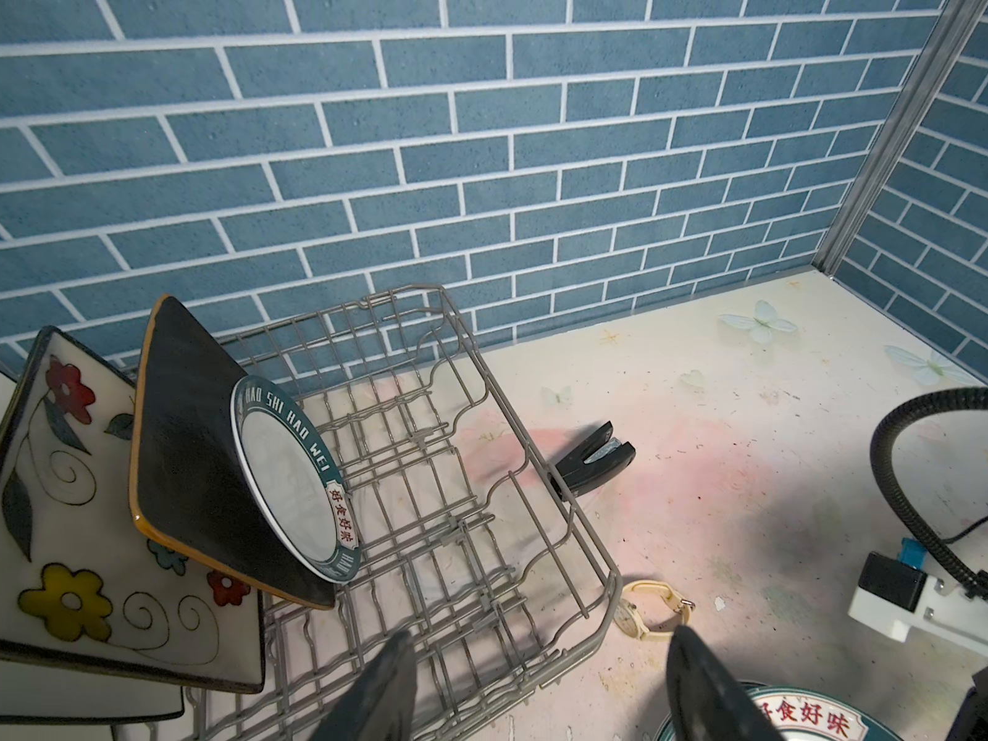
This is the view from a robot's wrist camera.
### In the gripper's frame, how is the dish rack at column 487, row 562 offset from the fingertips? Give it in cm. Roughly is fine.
Left: 5 cm, down: 23 cm and forward: 23 cm

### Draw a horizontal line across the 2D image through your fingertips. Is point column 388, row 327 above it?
Yes

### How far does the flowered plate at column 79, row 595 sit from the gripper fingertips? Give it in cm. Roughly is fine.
29 cm

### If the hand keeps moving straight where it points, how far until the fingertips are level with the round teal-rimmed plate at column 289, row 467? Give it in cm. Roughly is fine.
23 cm

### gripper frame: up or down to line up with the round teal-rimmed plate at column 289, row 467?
Down

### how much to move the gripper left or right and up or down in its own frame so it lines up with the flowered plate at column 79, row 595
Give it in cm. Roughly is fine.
Left: 26 cm and down: 11 cm

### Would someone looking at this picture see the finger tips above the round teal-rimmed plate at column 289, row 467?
No

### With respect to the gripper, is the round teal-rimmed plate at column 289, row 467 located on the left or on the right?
Left

